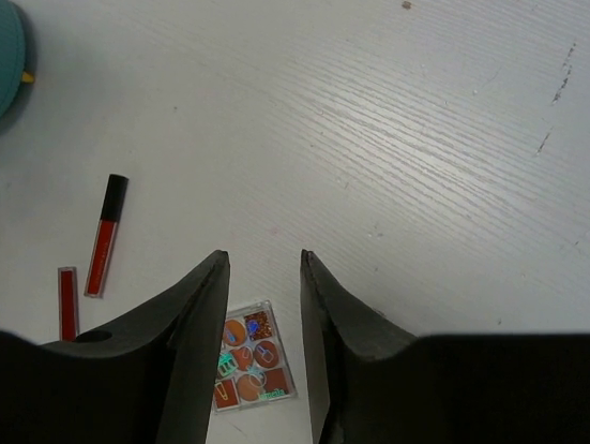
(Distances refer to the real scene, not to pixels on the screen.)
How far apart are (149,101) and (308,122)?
0.138m

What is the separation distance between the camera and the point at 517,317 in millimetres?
264

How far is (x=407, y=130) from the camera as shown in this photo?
0.283m

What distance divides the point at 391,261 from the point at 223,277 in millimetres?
167

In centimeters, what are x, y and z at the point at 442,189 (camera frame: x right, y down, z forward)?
(9.6, -2.1, 27.6)

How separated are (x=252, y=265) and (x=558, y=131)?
0.219 metres

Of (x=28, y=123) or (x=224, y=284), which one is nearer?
(x=224, y=284)

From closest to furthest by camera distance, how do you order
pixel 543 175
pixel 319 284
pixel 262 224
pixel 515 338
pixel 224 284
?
1. pixel 515 338
2. pixel 319 284
3. pixel 224 284
4. pixel 543 175
5. pixel 262 224

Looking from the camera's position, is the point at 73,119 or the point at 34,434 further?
the point at 73,119

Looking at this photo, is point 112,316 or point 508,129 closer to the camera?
point 508,129

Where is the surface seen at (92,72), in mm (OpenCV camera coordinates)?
(-176, -130, 355)

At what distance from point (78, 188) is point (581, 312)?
38.4cm

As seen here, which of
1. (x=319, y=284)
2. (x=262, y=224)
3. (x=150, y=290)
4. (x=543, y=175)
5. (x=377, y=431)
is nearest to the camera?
(x=377, y=431)

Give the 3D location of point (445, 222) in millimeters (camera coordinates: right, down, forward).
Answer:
(98, 0, 276)

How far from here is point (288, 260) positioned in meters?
0.305

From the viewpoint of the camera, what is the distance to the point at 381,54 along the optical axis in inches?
11.32

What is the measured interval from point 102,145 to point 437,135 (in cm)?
26.9

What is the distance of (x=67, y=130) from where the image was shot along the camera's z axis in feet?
1.188

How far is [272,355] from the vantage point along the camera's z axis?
0.304m

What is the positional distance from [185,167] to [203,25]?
11.4 centimetres

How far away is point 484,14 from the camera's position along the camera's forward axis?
0.884 ft

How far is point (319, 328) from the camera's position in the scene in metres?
0.094

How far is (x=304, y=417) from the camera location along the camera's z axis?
0.985 ft
